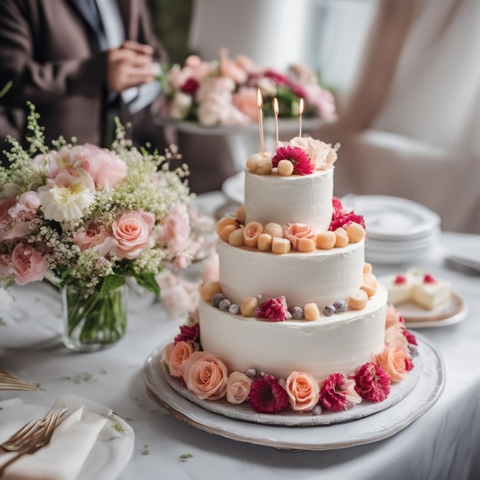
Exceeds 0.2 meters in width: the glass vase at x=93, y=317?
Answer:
No.
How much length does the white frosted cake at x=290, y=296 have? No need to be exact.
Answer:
0.4 meters.
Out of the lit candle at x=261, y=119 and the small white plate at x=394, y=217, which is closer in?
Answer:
The lit candle.
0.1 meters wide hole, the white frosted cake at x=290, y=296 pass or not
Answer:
No.
